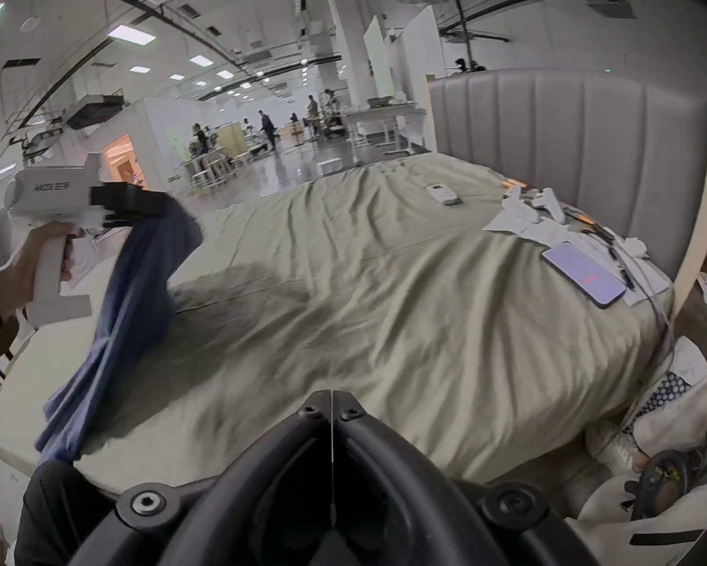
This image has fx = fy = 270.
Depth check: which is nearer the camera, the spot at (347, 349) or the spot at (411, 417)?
the spot at (411, 417)
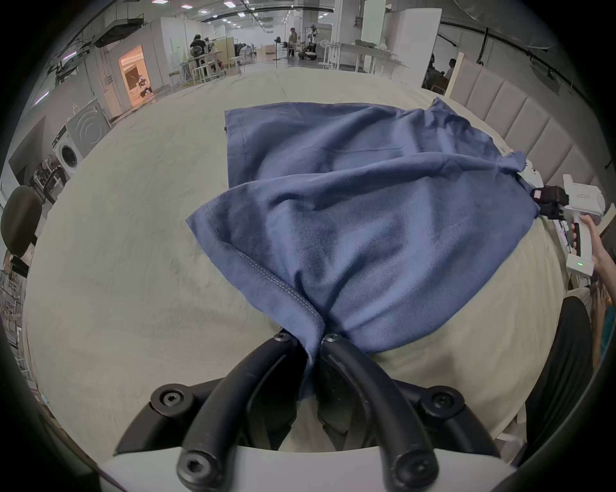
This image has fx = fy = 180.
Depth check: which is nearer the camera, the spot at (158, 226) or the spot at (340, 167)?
the spot at (158, 226)
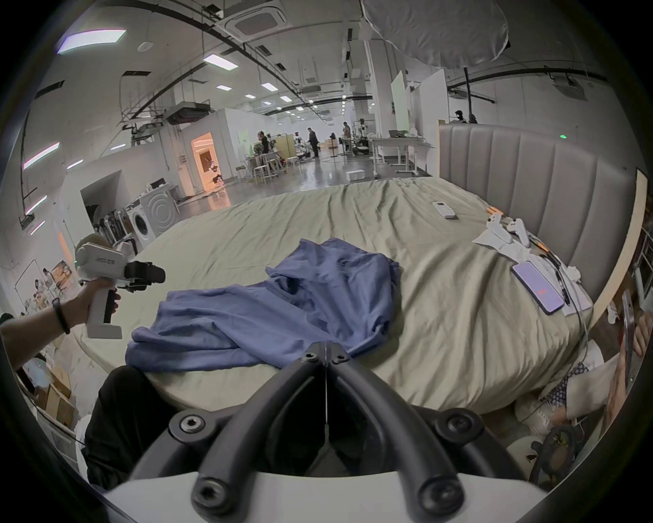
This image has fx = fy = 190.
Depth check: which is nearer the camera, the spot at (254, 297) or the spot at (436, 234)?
the spot at (254, 297)
